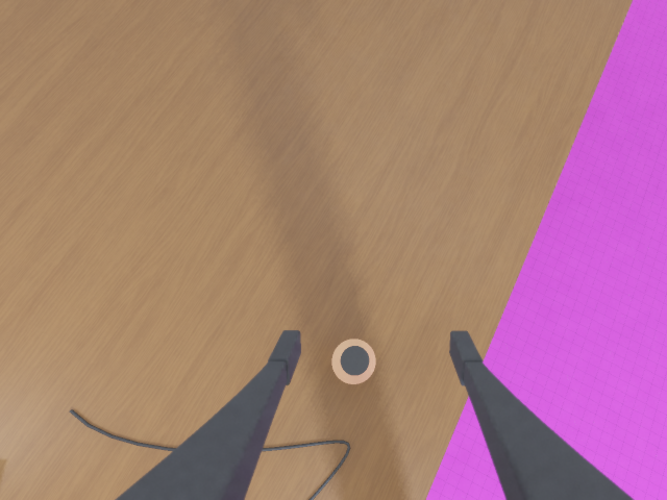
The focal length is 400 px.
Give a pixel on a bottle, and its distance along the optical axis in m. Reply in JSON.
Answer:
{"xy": [353, 361], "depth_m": 0.412}

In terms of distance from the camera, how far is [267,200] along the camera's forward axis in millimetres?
624

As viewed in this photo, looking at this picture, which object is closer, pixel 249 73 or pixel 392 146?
pixel 392 146

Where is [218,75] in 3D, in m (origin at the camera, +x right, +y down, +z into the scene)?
(-0.189, -0.291, 0.690)

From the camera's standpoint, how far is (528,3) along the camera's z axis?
0.73 meters

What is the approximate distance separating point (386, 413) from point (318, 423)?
0.297 ft

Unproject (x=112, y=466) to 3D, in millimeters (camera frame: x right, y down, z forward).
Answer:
(-272, 269, 528)

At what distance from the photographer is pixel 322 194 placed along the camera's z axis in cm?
62.5

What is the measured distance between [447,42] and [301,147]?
335mm

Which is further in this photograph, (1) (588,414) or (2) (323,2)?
(1) (588,414)

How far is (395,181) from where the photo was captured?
2.060ft

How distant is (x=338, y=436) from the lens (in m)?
0.53

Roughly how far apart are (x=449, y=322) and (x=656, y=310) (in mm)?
1048

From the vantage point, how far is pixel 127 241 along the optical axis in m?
0.61

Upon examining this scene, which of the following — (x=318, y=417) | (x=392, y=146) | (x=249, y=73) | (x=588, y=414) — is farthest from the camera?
(x=588, y=414)

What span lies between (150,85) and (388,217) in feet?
1.46

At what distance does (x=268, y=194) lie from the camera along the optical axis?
0.63 metres

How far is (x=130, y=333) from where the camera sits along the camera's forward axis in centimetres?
57.3
